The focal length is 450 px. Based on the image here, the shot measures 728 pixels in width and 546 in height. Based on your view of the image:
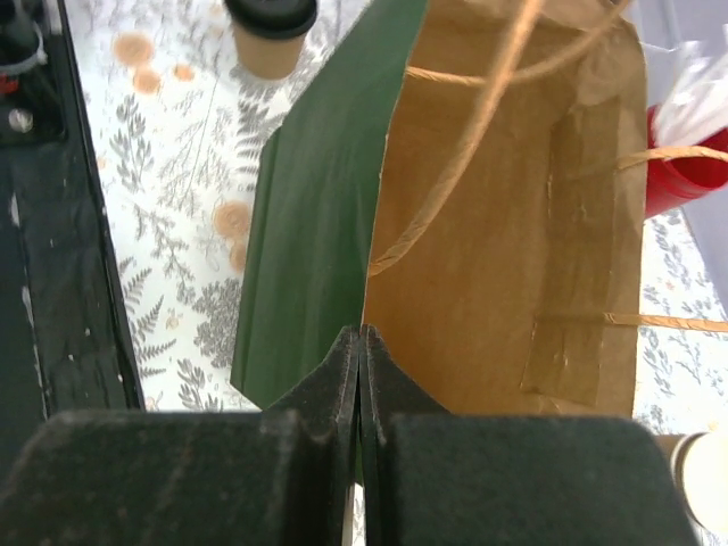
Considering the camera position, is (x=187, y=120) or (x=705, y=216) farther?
(x=705, y=216)

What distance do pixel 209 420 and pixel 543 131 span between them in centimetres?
29.5

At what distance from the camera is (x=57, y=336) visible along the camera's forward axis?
1.283ft

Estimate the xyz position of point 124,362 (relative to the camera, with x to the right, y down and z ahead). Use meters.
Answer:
(-0.216, 0.076, 0.400)

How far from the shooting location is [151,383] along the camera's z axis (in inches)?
15.77

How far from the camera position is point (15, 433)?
36.6 centimetres

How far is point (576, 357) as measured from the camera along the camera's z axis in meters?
0.249

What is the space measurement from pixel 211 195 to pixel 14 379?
0.235 metres

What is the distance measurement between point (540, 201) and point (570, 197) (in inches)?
0.73

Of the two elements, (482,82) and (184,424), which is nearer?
(184,424)

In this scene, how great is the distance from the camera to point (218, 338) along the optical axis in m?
0.424

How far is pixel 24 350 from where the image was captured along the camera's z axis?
38.2cm

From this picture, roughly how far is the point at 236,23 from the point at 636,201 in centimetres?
37.4

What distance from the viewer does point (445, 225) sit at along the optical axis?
285 mm

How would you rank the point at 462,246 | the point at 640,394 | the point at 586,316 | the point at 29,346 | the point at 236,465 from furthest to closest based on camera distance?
1. the point at 640,394
2. the point at 29,346
3. the point at 462,246
4. the point at 586,316
5. the point at 236,465

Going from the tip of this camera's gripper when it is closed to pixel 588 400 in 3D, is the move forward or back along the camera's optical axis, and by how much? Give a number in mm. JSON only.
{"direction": "forward", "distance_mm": 89}

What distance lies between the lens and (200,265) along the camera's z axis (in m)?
0.436

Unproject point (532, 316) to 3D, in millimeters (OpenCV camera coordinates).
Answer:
(105, 24, 278)

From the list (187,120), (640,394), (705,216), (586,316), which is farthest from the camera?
(705,216)

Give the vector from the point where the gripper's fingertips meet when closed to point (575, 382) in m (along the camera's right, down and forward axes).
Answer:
(0.118, 0.039, 0.097)

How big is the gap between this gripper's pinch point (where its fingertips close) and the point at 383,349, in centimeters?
3.2

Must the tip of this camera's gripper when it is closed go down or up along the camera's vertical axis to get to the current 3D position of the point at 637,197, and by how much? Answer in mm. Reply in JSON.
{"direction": "up", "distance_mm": 63}

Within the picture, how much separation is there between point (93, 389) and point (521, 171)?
0.391 meters

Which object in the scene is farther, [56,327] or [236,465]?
[56,327]

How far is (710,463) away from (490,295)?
12.20 inches

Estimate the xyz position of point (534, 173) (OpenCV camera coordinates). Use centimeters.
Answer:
(10.8, -6.6, 28.3)

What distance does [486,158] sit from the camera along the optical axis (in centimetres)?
28.7
